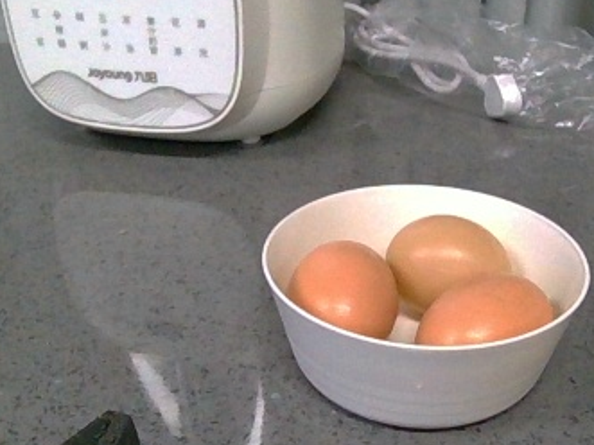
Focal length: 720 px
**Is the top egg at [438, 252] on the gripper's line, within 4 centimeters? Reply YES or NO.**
NO.

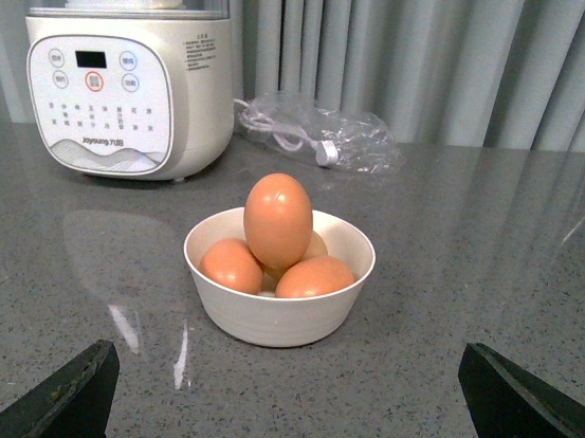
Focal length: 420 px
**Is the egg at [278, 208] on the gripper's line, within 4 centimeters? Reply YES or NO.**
YES.

